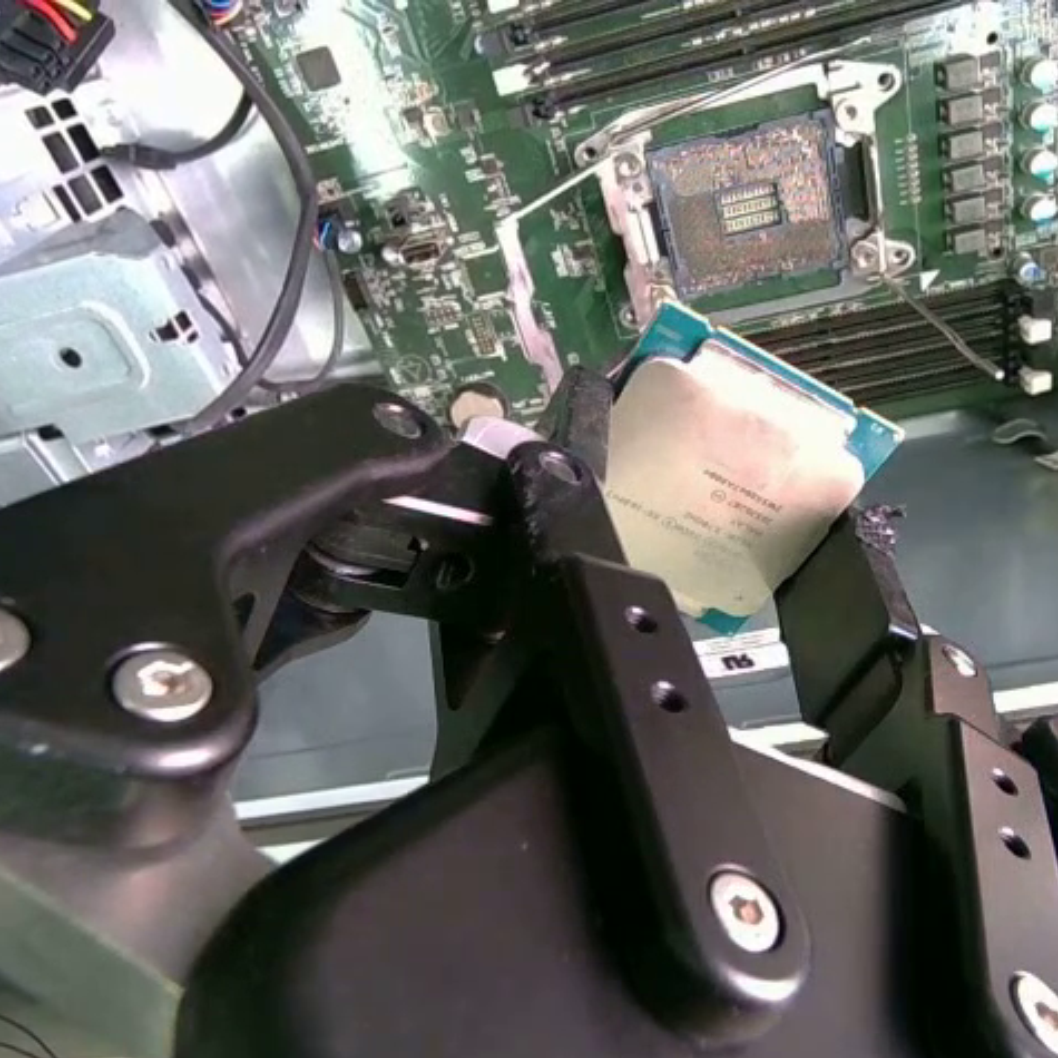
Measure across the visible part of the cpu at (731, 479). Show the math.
True size: about 4.2 cm
Edges: (613, 397), (820, 540)
Size in pixels = sqrt((820 - 613)^2 + (540 - 397)^2) = 252 px
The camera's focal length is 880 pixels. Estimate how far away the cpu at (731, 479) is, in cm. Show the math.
Distance from the camera = focal length * true size / size in pixels = 880 * 4.2 / 252 = 14.7 cm
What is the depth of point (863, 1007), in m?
0.07
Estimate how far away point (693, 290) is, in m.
0.30
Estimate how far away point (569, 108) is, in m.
0.27
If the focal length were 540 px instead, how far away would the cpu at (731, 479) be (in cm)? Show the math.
Distance from the camera = focal length * true size / size in pixels = 540 * 4.2 / 252 = 9.0 cm
